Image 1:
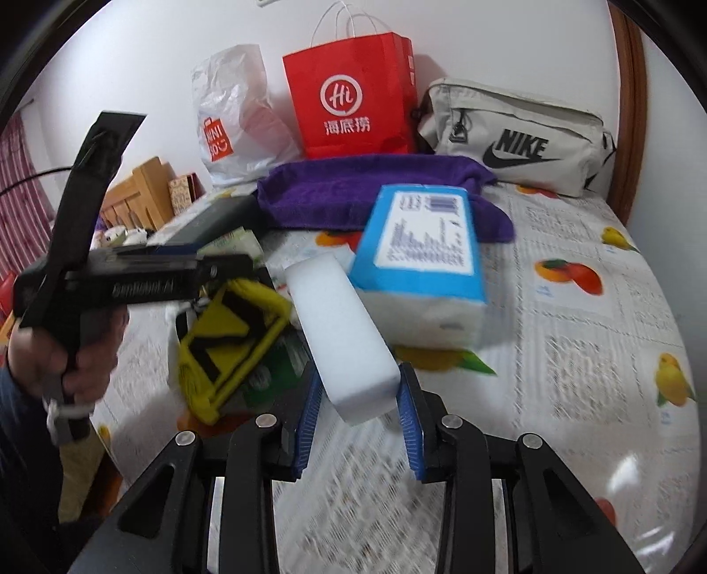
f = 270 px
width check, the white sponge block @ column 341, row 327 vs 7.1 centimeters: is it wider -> Nope.
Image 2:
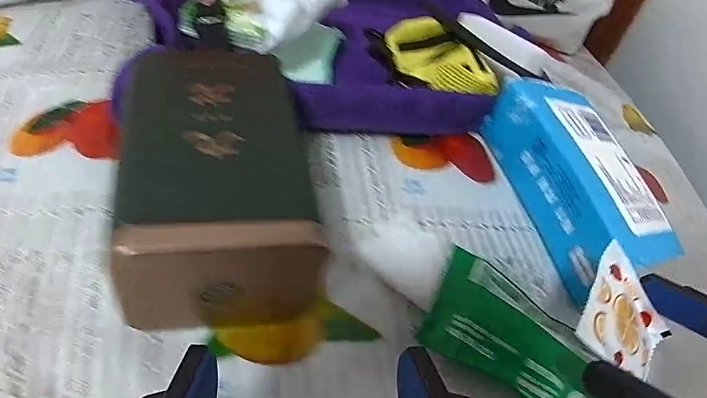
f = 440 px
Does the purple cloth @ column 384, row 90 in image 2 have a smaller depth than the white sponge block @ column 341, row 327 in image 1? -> Nope.
